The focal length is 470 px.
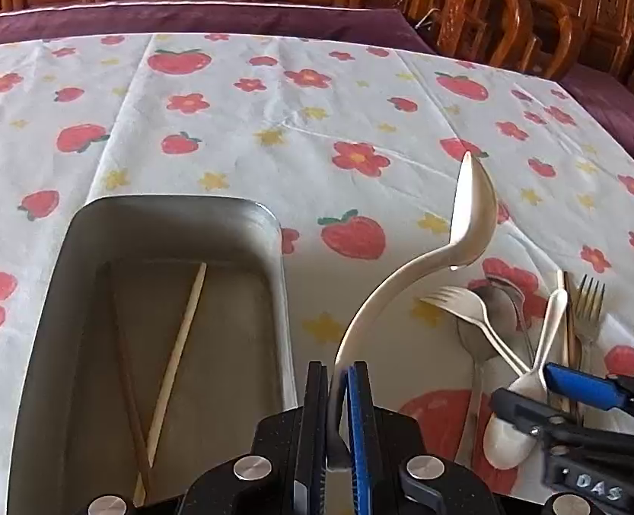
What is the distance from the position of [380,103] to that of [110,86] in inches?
12.17

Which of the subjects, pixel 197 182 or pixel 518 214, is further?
pixel 518 214

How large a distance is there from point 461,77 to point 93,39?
1.758 feet

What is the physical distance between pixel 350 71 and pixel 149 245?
1.292 ft

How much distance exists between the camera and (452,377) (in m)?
0.273

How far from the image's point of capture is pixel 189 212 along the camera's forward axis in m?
0.274

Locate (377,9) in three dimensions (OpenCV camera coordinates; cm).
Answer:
(16.6, -70.4, 118.9)

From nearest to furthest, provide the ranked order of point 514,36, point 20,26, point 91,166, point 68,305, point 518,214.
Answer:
point 68,305
point 91,166
point 518,214
point 514,36
point 20,26

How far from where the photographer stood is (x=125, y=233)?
0.273 m

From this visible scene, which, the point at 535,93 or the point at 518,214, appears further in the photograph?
the point at 535,93

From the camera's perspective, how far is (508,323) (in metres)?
0.294

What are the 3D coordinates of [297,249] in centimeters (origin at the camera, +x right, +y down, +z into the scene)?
(-1.3, -0.6, 33.1)

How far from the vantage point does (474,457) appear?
23.5 centimetres

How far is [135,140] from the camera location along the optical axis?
394 millimetres

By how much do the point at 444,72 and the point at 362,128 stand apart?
259mm

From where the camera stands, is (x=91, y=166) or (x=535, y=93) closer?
(x=91, y=166)

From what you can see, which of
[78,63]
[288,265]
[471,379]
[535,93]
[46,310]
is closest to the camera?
[46,310]

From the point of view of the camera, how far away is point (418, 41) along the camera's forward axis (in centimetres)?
101.7

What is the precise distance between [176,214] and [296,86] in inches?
11.84

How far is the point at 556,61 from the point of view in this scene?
78.8cm

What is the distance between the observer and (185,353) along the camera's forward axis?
0.256 meters

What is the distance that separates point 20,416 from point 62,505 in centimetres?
5.7

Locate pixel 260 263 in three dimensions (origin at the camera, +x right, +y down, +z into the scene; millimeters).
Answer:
(-35, 4, 290)
